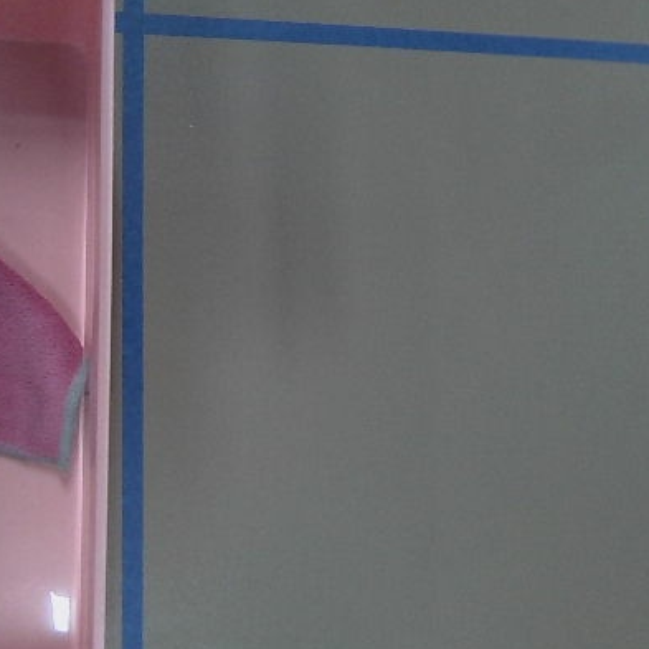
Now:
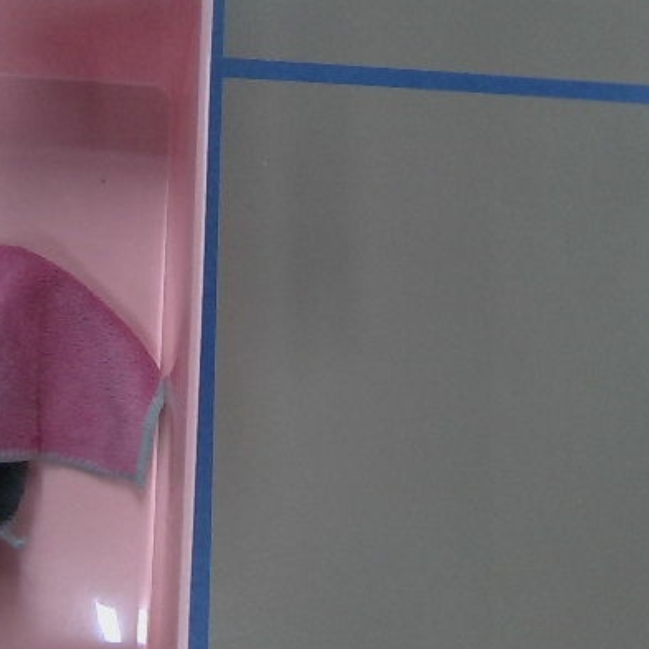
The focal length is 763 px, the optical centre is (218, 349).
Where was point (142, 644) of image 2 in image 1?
[73, 634]
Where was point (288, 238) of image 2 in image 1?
[216, 204]
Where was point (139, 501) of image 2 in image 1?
[65, 485]
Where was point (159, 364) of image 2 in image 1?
[82, 340]
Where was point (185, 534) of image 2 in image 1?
[99, 519]
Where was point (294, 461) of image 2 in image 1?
[228, 438]
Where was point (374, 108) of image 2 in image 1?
[304, 65]
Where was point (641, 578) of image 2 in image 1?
[586, 547]
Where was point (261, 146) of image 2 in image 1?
[186, 106]
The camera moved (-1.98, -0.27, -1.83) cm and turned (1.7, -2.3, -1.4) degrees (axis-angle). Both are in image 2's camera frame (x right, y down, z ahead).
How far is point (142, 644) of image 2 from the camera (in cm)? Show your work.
Match in image 1: (73, 634)
Lens distortion: small
Corrected for the turn = (73, 634) rotated by (-1.7, 2.3, 1.4) degrees = (96, 655)
Disparity in x = 96 − 142 = -46 px
Pixels from centre = 96 − 218 = -122 px
Depth = (focal length × move right − pixels from centre × move ahead) ÷ disparity = (763 × (-1.98) − (-122) × (-1.83)) ÷ (-46) = (-1510.74 − 223.26) ÷ (-46) = -1734 ÷ (-46) = 37.7 cm
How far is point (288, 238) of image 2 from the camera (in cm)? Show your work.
Match in image 1: (216, 204)
Lens distortion: small
Corrected for the turn = (216, 204) rotated by (-1.7, 2.3, 1.4) degrees = (250, 228)
Disparity in x = 250 − 288 = -38 px
Pixels from centre = 250 − 218 = 32 px
Depth = (focal length × move right − pixels from centre × move ahead) ÷ disparity = (763 × (-1.98) − 32 × (-1.83)) ÷ (-38) = (-1510.74 − (-58.56)) ÷ (-38) = -1452.18 ÷ (-38) = 38.2 cm
